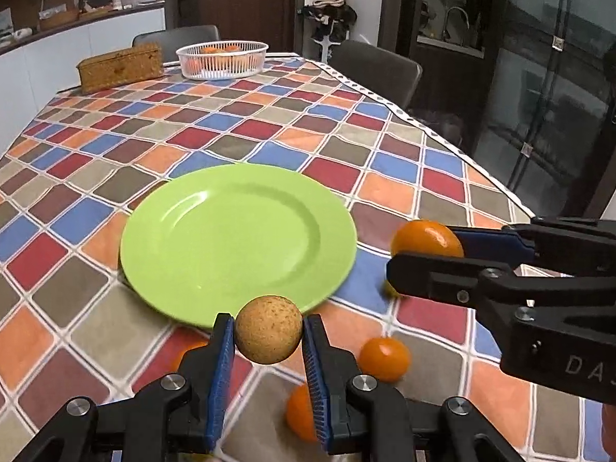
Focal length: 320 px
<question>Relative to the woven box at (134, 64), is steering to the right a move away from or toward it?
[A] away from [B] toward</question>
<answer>A</answer>
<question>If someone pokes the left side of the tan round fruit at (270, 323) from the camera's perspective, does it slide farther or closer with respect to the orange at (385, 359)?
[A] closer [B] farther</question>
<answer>A</answer>
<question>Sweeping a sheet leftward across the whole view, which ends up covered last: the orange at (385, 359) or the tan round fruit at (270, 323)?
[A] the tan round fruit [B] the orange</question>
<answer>A</answer>
